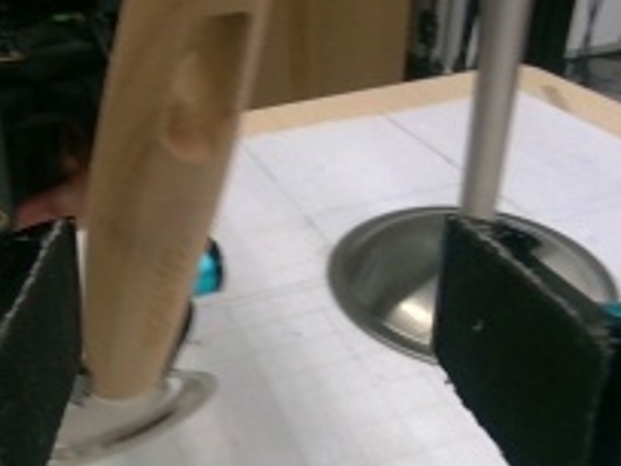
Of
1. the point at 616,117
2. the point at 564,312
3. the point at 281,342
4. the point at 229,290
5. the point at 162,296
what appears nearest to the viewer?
the point at 564,312

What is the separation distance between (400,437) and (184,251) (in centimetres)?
19.2

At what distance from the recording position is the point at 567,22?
140.8 centimetres

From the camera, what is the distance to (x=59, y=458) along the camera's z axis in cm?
26.6

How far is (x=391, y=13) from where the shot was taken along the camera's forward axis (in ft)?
6.783

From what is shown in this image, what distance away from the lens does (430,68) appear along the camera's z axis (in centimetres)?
228.6

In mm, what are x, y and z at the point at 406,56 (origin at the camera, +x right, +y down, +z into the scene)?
(311, -597, 2335)

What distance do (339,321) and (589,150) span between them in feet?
0.893

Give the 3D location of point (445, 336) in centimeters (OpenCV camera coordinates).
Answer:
(2.1, 1.7, 11.2)

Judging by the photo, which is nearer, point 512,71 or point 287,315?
point 512,71

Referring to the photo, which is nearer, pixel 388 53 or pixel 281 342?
pixel 281 342

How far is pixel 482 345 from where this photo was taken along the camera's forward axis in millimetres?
97

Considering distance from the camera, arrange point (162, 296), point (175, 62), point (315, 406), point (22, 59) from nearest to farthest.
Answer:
point (175, 62)
point (162, 296)
point (22, 59)
point (315, 406)

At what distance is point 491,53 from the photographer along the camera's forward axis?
1.030 ft

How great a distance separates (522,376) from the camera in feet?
0.289

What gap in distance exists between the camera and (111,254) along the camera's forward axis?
12.3 cm

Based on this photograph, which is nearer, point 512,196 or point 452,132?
point 512,196

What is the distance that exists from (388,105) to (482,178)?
1.041 ft

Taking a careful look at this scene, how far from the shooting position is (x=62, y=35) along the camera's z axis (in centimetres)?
19.0

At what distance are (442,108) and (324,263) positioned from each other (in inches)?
10.10

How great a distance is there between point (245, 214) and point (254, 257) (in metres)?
0.051

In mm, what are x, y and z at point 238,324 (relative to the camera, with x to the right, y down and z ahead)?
(-38, 48, 347)

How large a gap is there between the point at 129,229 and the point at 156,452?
0.602ft
